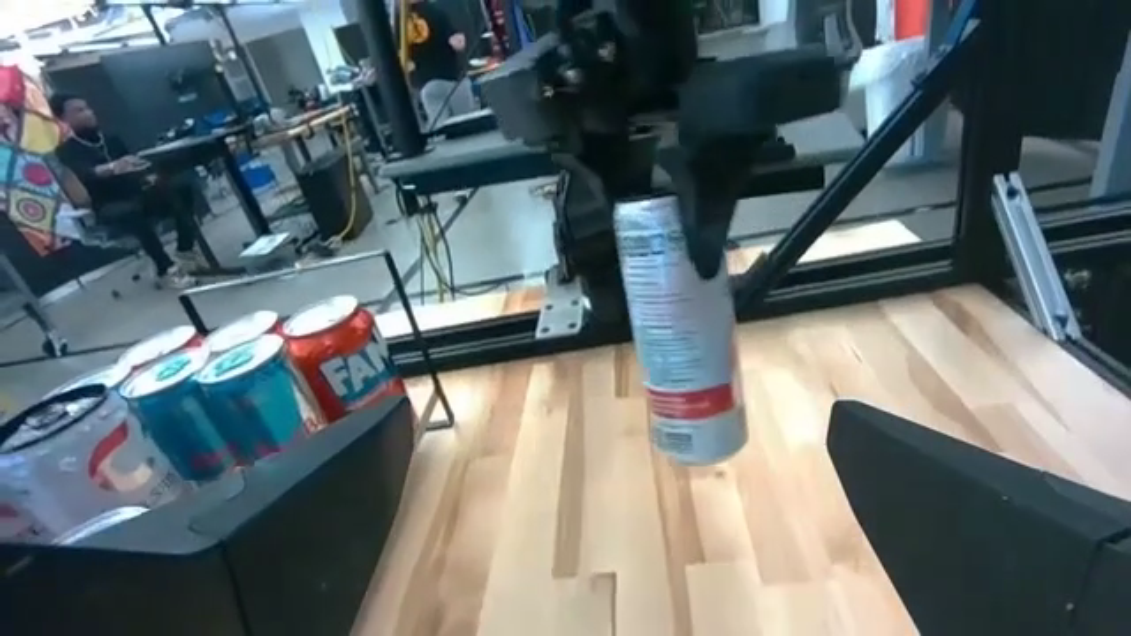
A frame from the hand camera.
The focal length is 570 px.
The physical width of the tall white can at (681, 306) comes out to 5.5 cm.
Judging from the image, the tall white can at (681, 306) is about 15.3 cm long.
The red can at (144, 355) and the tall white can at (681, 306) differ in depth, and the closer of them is the tall white can.
